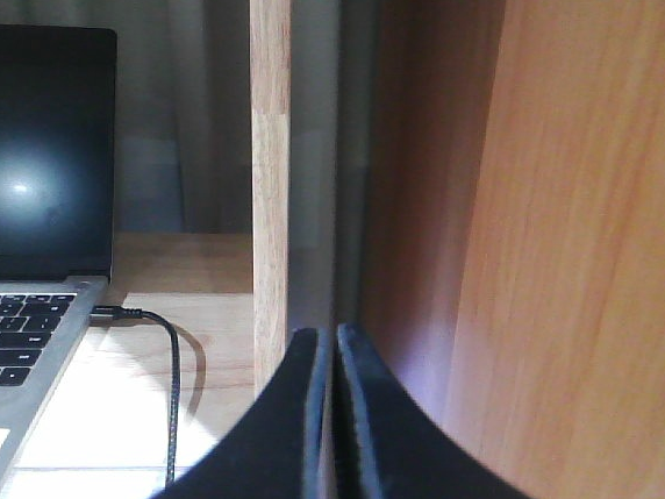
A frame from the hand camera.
**what is distance of the brown side panel @ (584, 221) to the camera
A) 0.267 m
B) 0.134 m**
A)

**I want the one farther from the camera, pixel (431, 102) or pixel (151, 255).
A) pixel (151, 255)
B) pixel (431, 102)**
A)

**distance from camera to pixel (313, 450)?
A) 0.074 m
B) 0.009 m
C) 0.037 m
D) 0.019 m**
A)

**What's the as-the-crow-flies distance from pixel (180, 156) to the brown side panel @ (584, 221)?
A) 0.308 m
B) 0.206 m
C) 0.685 m
D) 0.459 m**
D)

**Find the distance between pixel (19, 21) and pixel (313, 450).
A) 1.252 m
B) 0.629 m
C) 2.493 m**
B)

**which one is more distant pixel (19, 21) or pixel (298, 403)
A) pixel (298, 403)
B) pixel (19, 21)**
B)

**Tell me the distance between the camera and pixel (180, 156).
A) 0.284 m
B) 0.621 m**
B)

